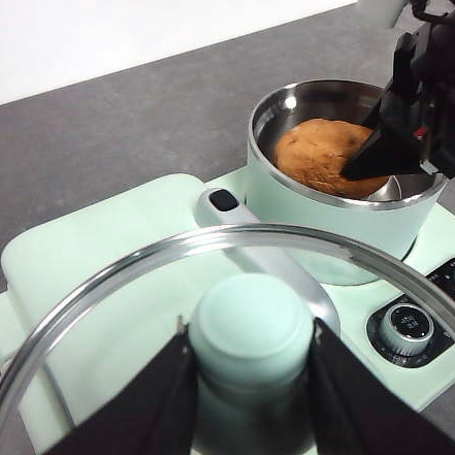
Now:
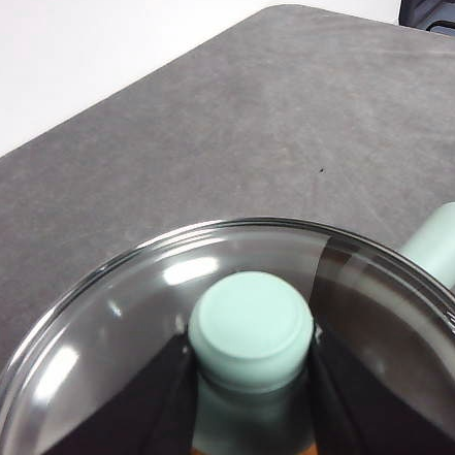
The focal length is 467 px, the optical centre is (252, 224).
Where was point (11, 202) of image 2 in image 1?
[209, 74]
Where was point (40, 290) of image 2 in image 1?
[222, 122]
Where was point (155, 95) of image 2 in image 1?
[310, 31]
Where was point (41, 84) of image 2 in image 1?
[242, 4]
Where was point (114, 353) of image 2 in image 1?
[291, 115]
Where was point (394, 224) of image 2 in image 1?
hidden
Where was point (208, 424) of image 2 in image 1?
moved
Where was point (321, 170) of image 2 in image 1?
hidden
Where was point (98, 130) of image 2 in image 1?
[267, 45]
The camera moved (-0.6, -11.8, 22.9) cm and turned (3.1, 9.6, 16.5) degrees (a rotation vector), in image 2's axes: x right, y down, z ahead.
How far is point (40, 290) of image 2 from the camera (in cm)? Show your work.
Same point in image 1: (222, 122)
Lens distortion: small
With the camera's turn undone = (222, 122) rotated by (-3.1, -9.6, -16.5) degrees = (119, 170)
Shift in y = 170 - 290 = -120 px
Pixels from centre = 170 - 224 = -54 px
Depth = (focal length × move down - pixels from centre × move ahead) / shift = (467 × (-11.8) - (-54) × 22.9) / (-120) = (-5510.6 - (-1236.6)) / (-120) = -4274 / (-120) = 35.6 cm
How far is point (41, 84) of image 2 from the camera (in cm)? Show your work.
Same point in image 1: (242, 4)
Lens distortion: small
With the camera's turn undone = (242, 4) rotated by (-3.1, -9.6, -16.5) degrees = (105, 51)
Shift in x = 105 - 41 = 64 px
Pixels from centre = 105 - 252 = -147 px
Depth = (focal length × move right - pixels from centre × move ahead) / shift = (467 × (-0.6) - (-147) × 22.9) / 64 = (-280.2 - (-3366.3)) / 64 = 3086.1 / 64 = 48.2 cm
